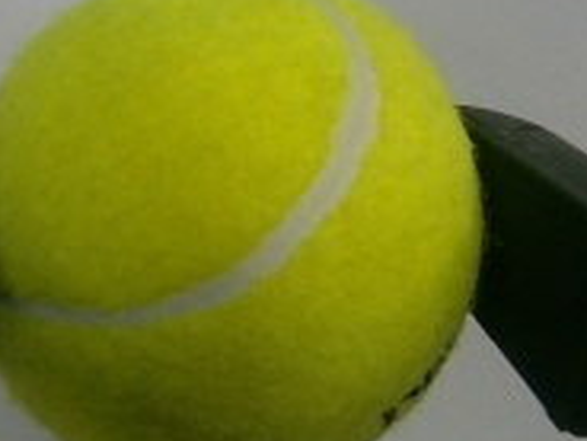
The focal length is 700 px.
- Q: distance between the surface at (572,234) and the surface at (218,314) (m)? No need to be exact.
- ~0.04 metres
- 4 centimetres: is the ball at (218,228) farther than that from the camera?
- yes
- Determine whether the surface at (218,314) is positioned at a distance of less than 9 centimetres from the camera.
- yes
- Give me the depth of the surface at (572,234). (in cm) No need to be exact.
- ~8 centimetres
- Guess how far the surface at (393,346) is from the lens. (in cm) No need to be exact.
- ~7 centimetres
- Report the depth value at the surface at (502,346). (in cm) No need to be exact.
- ~10 centimetres
